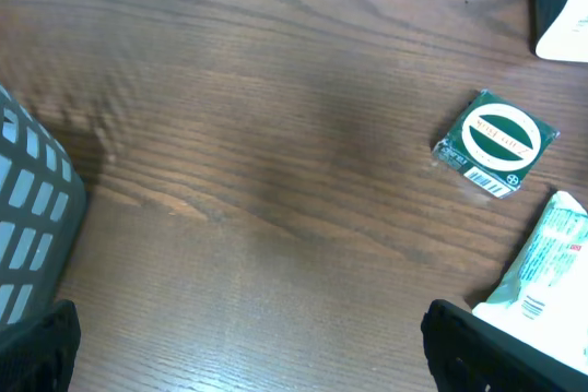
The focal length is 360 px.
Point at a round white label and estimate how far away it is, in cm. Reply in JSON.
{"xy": [526, 152], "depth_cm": 26.8}
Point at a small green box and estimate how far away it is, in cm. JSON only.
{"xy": [492, 146], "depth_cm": 27.2}
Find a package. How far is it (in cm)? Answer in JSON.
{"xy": [538, 306], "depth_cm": 26.0}
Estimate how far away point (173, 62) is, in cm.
35.2
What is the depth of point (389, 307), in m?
0.27
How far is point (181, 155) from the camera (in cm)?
32.2
